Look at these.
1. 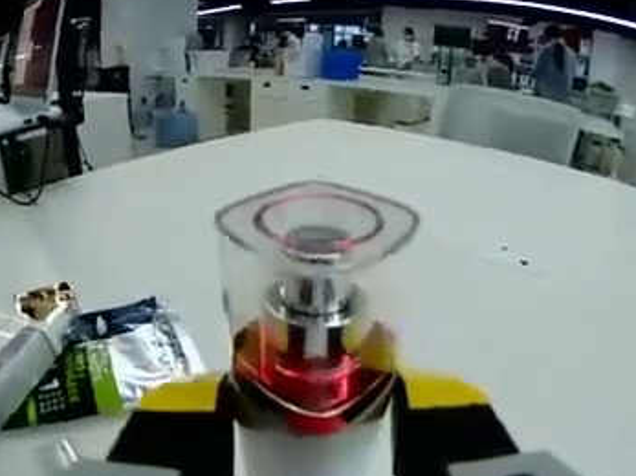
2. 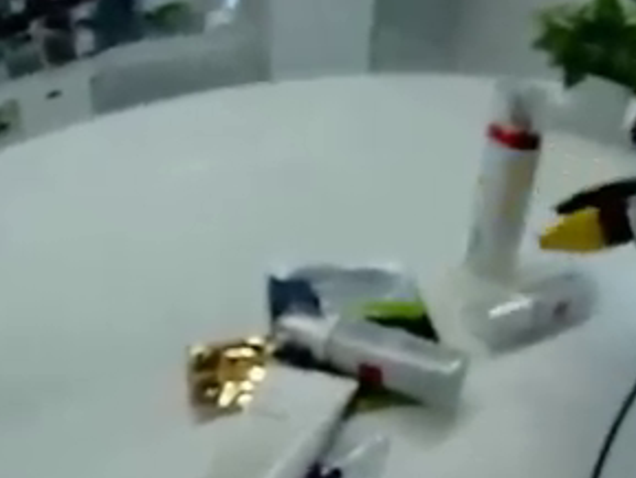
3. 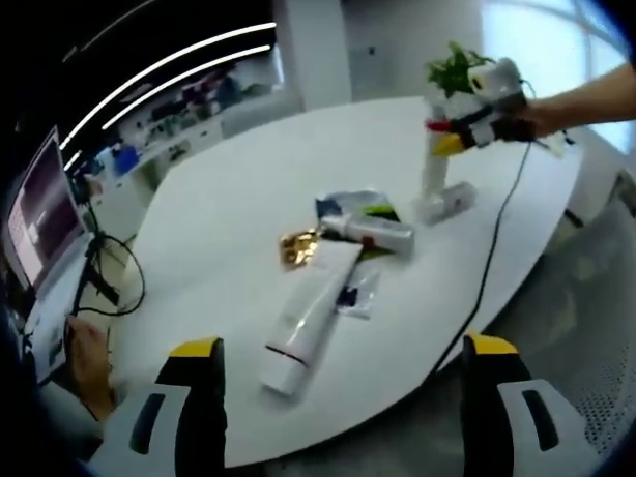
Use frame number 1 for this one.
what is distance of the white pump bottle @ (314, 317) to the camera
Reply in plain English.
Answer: Looks like 84 mm.
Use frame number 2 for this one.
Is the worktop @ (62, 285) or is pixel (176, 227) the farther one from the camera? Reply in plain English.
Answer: pixel (176, 227)
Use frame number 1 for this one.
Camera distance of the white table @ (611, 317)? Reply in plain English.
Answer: It's 289 mm away.
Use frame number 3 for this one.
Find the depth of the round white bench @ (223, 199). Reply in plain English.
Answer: It's about 469 mm away.
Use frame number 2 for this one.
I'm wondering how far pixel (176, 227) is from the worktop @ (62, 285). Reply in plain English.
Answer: 135 mm or so.
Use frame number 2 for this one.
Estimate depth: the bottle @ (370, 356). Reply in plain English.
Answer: 268 mm from the camera.
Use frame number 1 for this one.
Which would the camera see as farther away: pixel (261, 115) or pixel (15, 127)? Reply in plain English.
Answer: My answer is pixel (261, 115).
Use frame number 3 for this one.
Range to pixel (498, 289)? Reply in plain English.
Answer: Pixel (498, 289) sits about 189 mm away.
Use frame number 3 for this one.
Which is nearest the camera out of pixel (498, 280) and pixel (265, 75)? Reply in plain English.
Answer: Pixel (498, 280), by the look of it.
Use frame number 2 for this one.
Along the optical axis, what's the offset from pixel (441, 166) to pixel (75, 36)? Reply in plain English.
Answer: I'd say 2922 mm.
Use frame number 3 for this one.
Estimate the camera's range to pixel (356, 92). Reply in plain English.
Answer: I'd estimate 2974 mm.
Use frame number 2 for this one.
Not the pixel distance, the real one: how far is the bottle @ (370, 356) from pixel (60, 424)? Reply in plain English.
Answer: Somewhere around 212 mm.
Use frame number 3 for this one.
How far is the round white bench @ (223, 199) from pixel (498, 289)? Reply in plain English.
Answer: I'd say 535 mm.
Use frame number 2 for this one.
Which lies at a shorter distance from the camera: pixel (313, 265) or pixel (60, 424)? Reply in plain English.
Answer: Pixel (60, 424).
